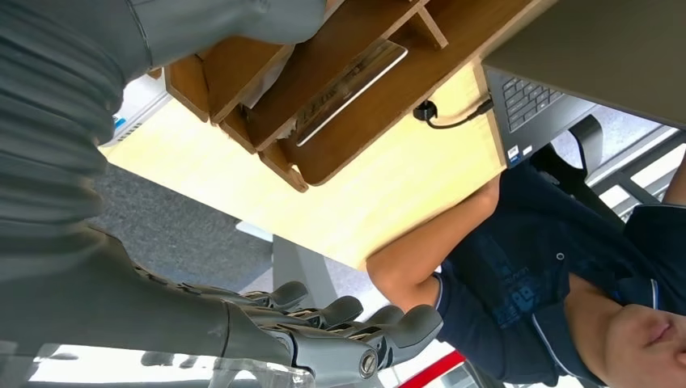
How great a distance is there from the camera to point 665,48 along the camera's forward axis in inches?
7.69

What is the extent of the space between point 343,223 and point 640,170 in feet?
9.626

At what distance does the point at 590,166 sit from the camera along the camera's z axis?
83.2 centimetres

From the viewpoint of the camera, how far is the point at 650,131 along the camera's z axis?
237.7 cm

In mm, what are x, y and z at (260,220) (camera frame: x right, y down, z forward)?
(-91, 24, 388)

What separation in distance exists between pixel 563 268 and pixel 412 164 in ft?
1.141

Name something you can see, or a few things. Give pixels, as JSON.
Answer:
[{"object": "flat pale card", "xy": [352, 92]}]

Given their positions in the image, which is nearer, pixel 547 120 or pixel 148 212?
pixel 547 120

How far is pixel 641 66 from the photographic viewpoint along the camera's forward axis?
0.200 metres

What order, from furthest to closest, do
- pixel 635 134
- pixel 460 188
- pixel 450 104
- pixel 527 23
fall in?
pixel 635 134 > pixel 460 188 > pixel 450 104 > pixel 527 23

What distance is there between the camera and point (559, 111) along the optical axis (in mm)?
457

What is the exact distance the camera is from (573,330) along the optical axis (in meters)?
0.526

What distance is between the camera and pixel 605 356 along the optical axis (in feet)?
1.562

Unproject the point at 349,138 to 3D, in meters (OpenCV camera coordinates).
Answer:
(0.003, -0.030, 0.172)

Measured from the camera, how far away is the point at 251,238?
1.560 meters

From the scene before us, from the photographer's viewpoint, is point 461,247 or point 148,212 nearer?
point 461,247

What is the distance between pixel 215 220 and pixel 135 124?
1.235m
